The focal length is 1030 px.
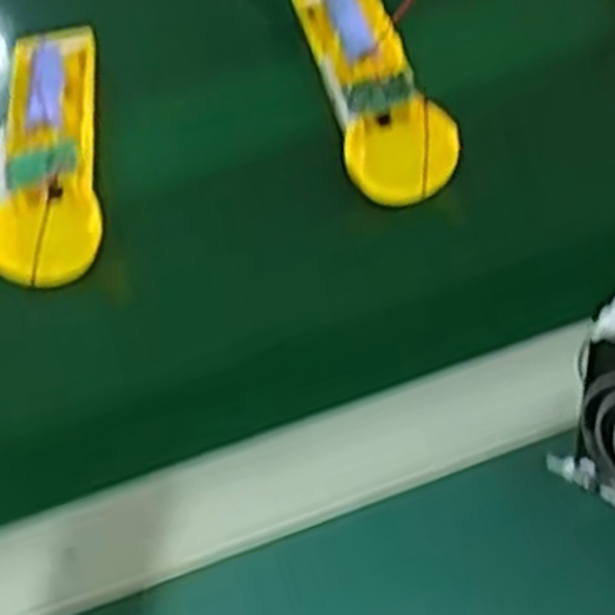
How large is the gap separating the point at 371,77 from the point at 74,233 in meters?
0.162

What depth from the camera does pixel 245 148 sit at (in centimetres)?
102.7

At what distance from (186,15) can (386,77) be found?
1.713ft

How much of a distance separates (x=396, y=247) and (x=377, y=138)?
50.8cm

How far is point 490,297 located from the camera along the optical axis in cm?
99.3

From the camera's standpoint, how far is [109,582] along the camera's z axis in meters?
0.403

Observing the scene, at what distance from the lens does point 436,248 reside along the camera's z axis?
3.303 feet

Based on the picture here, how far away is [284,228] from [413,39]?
23.5 cm

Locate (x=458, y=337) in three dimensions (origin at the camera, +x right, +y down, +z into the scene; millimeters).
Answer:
(150, 30, 1011)

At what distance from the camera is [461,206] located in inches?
38.94

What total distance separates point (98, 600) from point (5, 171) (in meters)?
0.222

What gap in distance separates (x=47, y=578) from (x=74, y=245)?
0.158 m

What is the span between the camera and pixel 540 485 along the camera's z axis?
0.394 meters

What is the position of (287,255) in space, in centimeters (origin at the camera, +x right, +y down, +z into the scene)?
(-1.9, -5.2, 104.4)

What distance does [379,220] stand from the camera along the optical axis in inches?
40.17

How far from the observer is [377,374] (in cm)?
104.5

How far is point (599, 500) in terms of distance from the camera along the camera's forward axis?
1.263 ft

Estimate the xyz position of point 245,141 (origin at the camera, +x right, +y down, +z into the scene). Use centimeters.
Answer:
(-5.9, -16.3, 102.6)
